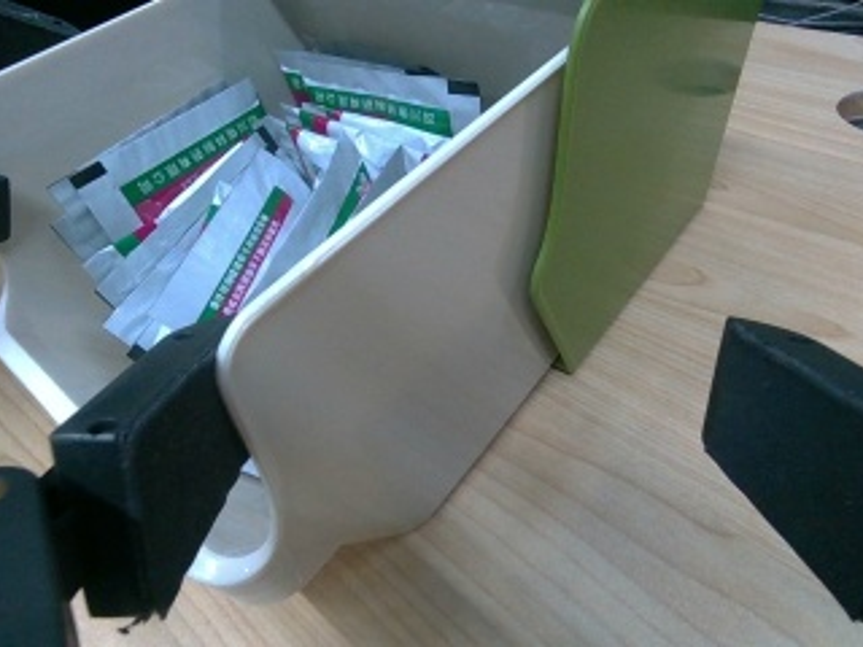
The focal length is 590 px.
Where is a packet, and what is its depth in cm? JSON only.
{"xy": [427, 101], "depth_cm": 18.0}
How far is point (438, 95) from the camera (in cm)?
17.7
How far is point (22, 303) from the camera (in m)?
0.175
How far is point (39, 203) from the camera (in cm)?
16.9
